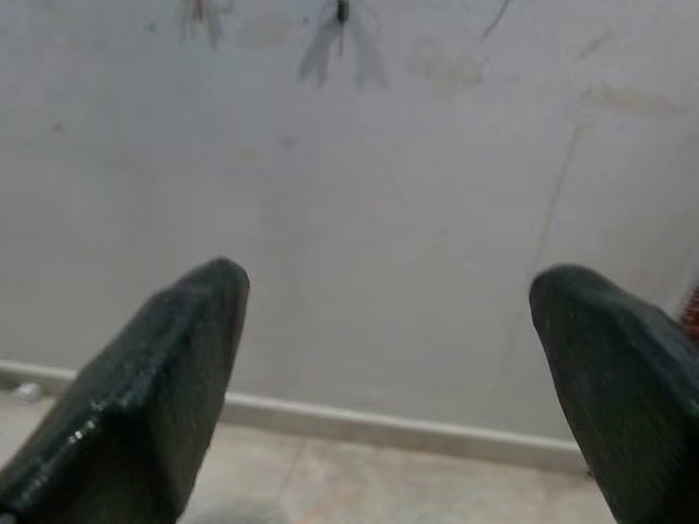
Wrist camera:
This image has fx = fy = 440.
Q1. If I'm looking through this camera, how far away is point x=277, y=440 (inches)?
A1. The camera sees point x=277, y=440 at a depth of 40.0 inches.

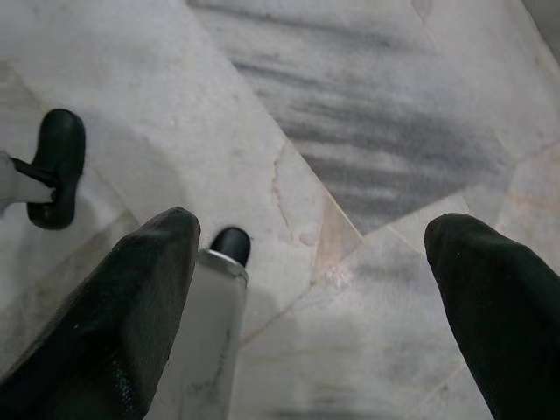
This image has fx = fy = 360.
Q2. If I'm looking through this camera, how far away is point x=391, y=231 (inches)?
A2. The camera sees point x=391, y=231 at a depth of 25.0 inches.

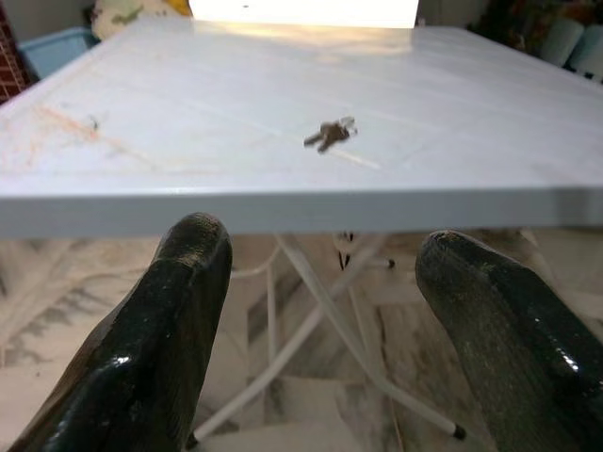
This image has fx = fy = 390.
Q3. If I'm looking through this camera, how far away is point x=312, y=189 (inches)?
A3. The camera sees point x=312, y=189 at a depth of 11.6 inches.

